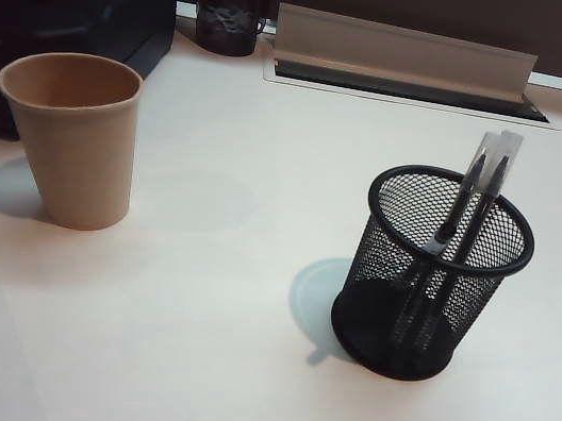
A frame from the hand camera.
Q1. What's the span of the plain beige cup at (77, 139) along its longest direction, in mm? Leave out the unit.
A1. 109

